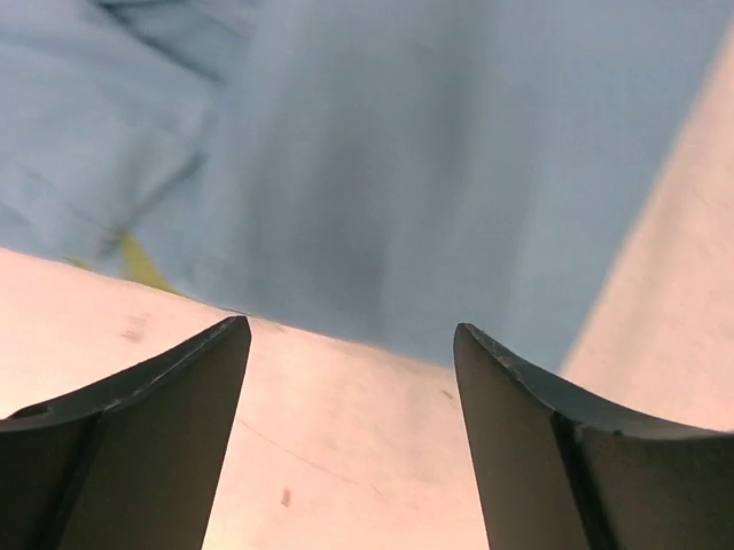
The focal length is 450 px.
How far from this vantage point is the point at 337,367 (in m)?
0.247

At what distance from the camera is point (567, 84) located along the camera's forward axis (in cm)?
21.7

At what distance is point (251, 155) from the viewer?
22.1 centimetres

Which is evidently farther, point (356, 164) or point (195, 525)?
point (356, 164)

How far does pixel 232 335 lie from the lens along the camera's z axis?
5.28 inches

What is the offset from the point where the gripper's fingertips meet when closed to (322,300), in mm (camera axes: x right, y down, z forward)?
(-17, -6, 89)

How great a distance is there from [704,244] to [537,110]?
0.385 feet

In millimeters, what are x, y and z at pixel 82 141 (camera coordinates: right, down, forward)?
(-138, -68, 217)

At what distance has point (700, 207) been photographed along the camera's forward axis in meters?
0.233

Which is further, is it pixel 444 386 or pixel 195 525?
pixel 444 386

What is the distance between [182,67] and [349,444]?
0.215 meters

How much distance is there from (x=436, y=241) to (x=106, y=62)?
18.0 centimetres

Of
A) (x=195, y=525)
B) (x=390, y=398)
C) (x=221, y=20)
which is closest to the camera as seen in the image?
(x=195, y=525)

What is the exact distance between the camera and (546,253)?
236 mm

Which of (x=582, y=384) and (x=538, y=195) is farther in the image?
(x=582, y=384)

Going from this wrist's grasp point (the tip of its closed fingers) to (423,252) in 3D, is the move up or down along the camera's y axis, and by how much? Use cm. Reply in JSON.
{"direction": "up", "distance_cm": 3.1}

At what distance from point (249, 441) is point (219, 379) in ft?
0.493

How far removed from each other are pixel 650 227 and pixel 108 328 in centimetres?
29.2

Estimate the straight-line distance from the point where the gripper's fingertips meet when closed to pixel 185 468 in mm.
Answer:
65

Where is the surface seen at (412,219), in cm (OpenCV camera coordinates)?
(2.4, -3.1, 23.0)

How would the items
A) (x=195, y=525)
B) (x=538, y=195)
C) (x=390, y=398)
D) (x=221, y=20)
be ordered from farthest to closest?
(x=390, y=398) → (x=538, y=195) → (x=221, y=20) → (x=195, y=525)

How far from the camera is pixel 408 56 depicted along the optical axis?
21.2 cm

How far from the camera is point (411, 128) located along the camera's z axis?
220 millimetres

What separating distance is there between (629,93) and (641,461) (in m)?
0.226

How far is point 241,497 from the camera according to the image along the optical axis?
0.866ft

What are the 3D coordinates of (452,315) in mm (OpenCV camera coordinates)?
(47, 19, 243)

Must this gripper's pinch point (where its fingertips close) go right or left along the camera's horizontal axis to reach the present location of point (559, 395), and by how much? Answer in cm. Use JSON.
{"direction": "right", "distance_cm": 4.2}
